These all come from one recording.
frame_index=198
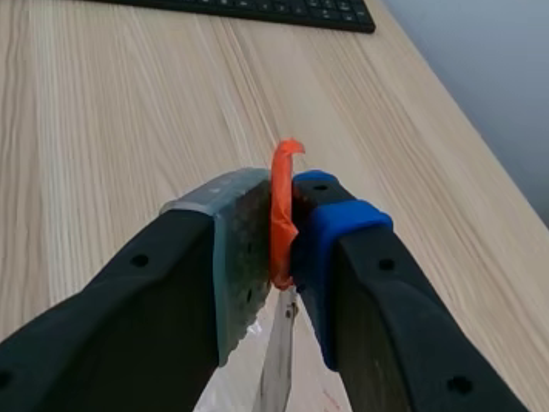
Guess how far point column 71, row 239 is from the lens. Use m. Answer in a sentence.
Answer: I'd estimate 0.384 meters.
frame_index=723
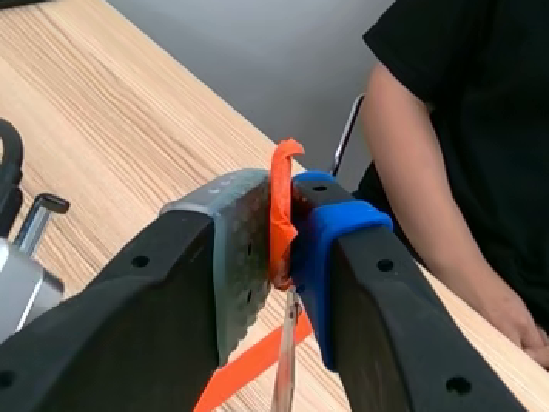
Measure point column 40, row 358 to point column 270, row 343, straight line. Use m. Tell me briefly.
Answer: Approximately 0.396 meters.
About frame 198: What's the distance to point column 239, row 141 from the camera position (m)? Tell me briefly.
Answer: About 0.485 meters.
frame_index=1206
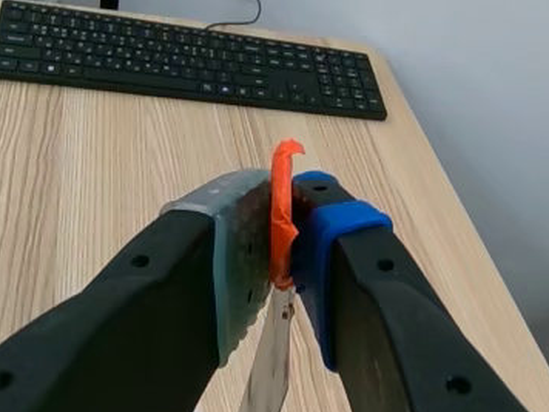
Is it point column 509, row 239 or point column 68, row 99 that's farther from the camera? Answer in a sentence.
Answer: Point column 509, row 239 is the more distant one.
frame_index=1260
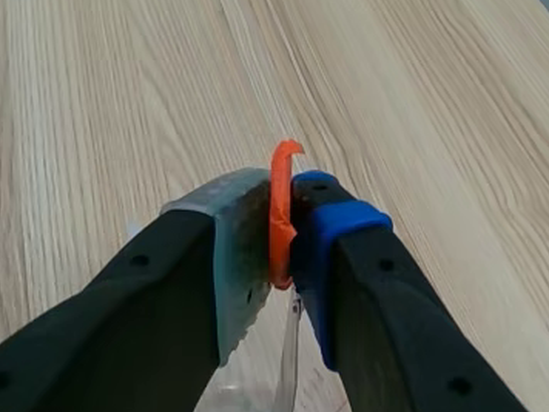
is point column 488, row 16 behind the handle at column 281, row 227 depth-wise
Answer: yes
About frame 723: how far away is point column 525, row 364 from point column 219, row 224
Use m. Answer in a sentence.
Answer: I get 0.447 meters.
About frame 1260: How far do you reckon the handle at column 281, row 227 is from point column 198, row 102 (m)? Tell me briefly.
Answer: Around 0.270 meters, point to point.
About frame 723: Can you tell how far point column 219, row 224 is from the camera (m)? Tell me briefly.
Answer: 0.105 meters.
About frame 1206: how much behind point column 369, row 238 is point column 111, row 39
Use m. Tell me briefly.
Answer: Close to 0.549 meters.
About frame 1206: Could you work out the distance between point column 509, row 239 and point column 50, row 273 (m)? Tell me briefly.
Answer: About 0.639 meters, straight-line.
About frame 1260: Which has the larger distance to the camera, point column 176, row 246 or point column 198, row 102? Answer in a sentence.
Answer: My answer is point column 198, row 102.
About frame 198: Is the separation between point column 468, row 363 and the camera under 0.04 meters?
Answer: no
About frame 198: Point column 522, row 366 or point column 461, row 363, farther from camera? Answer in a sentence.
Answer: Point column 522, row 366 is further away.
